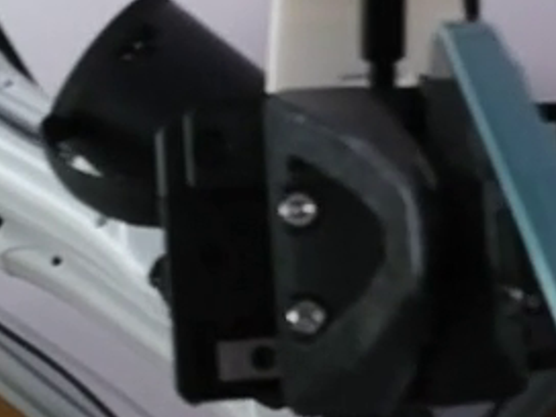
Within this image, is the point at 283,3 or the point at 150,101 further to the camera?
the point at 150,101

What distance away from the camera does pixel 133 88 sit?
0.295 m

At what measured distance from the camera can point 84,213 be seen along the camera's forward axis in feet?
1.324

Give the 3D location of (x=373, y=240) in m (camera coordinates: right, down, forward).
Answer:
(0.018, 0.006, 0.198)

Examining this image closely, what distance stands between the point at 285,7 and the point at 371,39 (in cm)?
2.2

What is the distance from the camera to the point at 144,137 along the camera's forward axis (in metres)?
0.296

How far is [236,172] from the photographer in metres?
0.217

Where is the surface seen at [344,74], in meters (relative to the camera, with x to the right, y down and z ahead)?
(0.015, -0.031, 0.240)

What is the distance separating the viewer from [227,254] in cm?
22.2

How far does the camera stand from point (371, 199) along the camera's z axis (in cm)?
16.3

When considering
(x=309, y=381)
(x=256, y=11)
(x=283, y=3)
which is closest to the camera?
(x=309, y=381)

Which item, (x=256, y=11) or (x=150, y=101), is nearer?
(x=150, y=101)

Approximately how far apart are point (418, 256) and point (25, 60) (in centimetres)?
63.2

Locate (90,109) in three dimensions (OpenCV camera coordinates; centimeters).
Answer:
(-5.3, -2.8, 29.5)

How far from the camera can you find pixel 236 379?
0.748 ft

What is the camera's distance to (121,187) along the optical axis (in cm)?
30.5

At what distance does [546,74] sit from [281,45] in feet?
1.555

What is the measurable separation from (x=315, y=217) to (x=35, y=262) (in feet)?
1.127

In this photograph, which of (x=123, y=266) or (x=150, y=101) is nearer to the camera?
(x=150, y=101)

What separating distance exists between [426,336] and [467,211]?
2.5cm

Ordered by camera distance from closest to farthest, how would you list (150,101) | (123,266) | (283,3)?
(283,3)
(150,101)
(123,266)

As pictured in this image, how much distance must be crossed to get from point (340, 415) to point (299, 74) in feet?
0.272

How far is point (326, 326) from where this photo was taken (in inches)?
7.91
